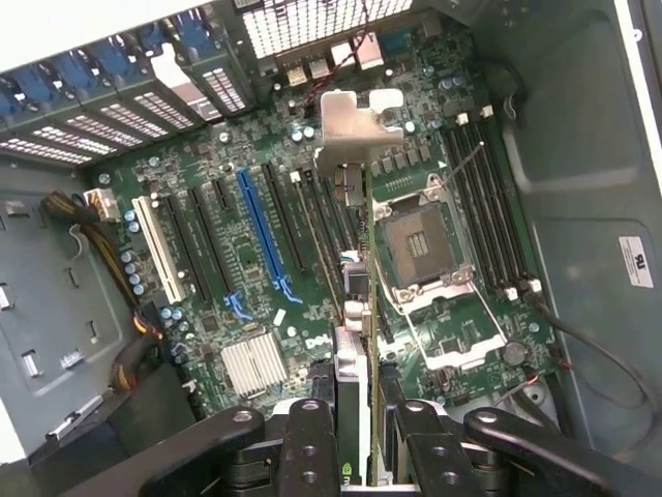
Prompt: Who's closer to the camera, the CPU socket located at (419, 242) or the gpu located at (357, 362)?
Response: The gpu.

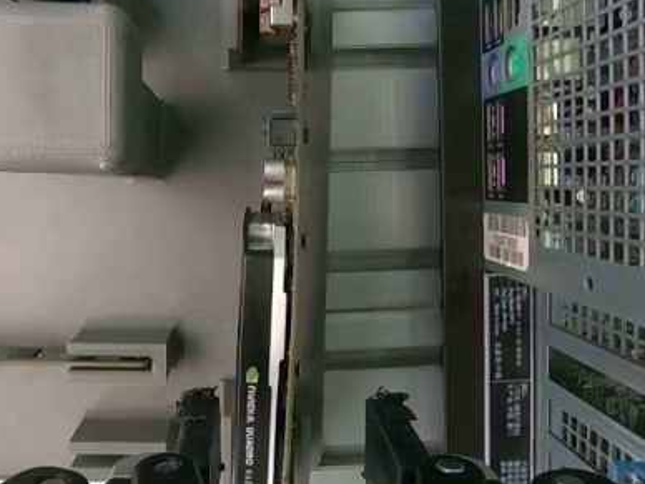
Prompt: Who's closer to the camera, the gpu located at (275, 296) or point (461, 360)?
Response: The gpu located at (275, 296).

